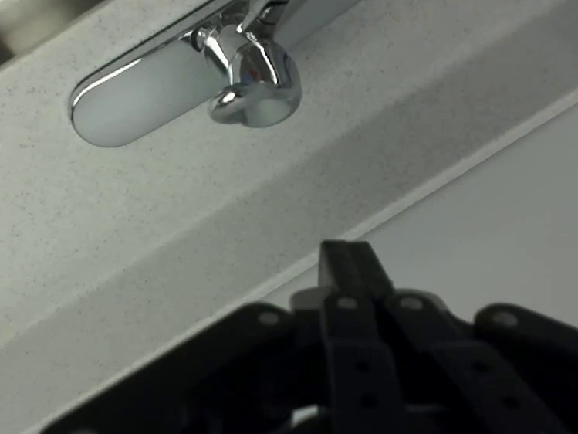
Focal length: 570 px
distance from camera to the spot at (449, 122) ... 47 centimeters
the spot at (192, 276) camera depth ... 47 centimeters
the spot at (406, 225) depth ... 45 centimeters
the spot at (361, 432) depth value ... 8 centimeters
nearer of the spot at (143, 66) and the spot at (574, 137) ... The spot at (143, 66)
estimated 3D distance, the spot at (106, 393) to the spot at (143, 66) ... 32 centimeters
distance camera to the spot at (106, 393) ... 10 centimeters
